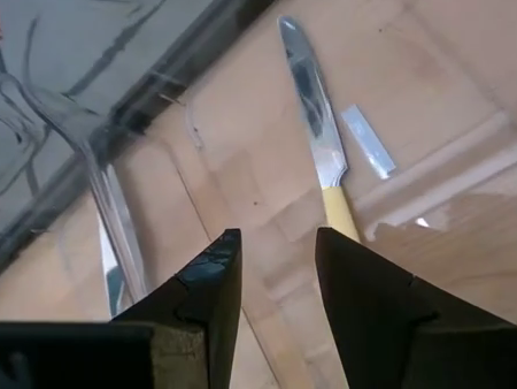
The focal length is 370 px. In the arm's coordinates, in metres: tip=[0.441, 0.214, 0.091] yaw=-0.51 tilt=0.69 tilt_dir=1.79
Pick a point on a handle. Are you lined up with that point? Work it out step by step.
Handle: pixel (338, 212)
Going straight down, the gripper lands at: (352, 246)
Gap right in the picture ≈ -0.006 m
Gap up in the picture ≈ 0.017 m
Picture right, in the arm's axes = (cos(yaw), sin(yaw)) = (cos(-0.51), sin(-0.51)) = (0.873, -0.488)
Picture up, in the arm's axes = (-sin(yaw), cos(yaw)) = (0.488, 0.873)
Move = gap right × picture right + gap up × picture up = -0.006 × (0.873, -0.488) + 0.017 × (0.488, 0.873) = (0.003, 0.018) m
Target = tip + move = (0.441, 0.214) + (0.003, 0.018) = (0.444, 0.232) m
Distance to move = √(0.003² + 0.018²) = 0.018 m
Lined up (within 0.02 m)? 0.018 < 0.02, so yes
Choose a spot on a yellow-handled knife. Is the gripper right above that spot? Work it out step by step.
Yellow-handled knife: pixel (325, 143)
Going straight down, the gripper lands at: (352, 246)
Gap right in the picture ≈ -0.012 m
Gap up in the picture ≈ 0.055 m
Picture right, in the arm's axes = (cos(yaw), sin(yaw)) = (cos(-0.51), sin(-0.51)) = (0.873, -0.488)
Picture up, in the arm's axes = (-sin(yaw), cos(yaw)) = (0.488, 0.873)
Move = gap right × picture right + gap up × picture up = -0.012 × (0.873, -0.488) + 0.055 × (0.488, 0.873) = (0.016, 0.054) m
Target = tip + move = (0.441, 0.214) + (0.016, 0.054) = (0.457, 0.268) m
Distance to move = √(0.016² + 0.054²) = 0.056 m
Lined up (within 0.02 m)? 0.056 ≥ 0.02, so no
